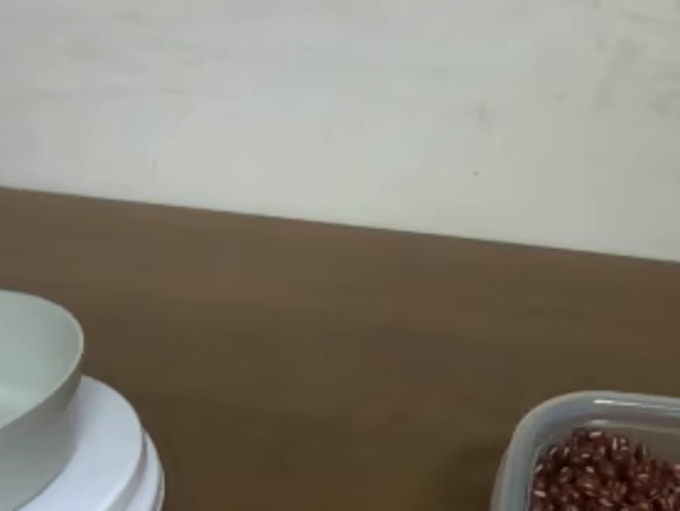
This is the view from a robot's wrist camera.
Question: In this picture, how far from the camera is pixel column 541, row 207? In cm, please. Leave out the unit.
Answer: 60.5

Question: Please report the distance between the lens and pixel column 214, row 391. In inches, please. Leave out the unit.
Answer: 17.3

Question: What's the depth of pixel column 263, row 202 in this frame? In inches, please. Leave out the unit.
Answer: 26.6

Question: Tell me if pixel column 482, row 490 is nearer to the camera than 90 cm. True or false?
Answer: true

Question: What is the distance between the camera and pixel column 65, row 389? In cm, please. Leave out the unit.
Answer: 30.3

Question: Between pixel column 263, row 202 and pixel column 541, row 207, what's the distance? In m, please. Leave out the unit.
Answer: 0.226

